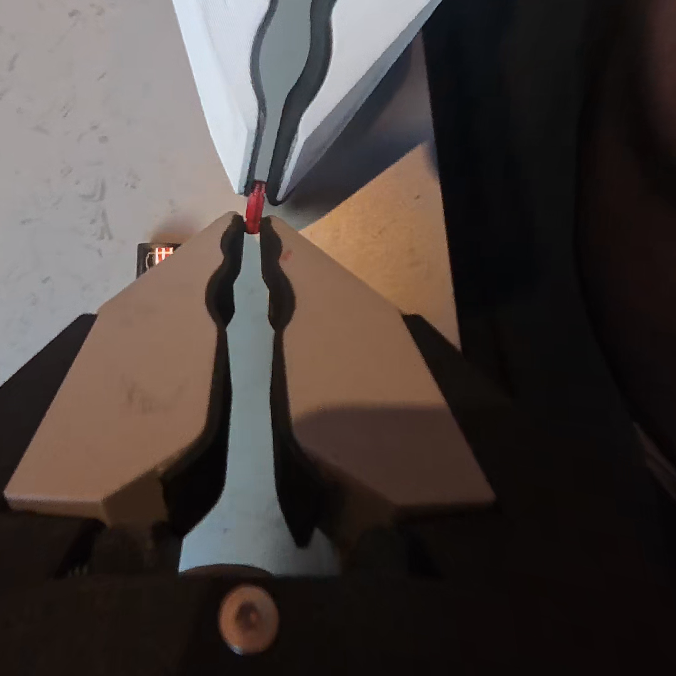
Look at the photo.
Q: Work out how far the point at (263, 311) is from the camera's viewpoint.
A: 155 millimetres, roughly.
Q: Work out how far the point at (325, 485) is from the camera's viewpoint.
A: 72 millimetres, roughly.
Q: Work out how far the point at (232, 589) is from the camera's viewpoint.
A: 55 millimetres, roughly.
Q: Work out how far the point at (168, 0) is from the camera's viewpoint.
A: 156 millimetres, roughly.
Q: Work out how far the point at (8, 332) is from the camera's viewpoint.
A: 157 millimetres, roughly.
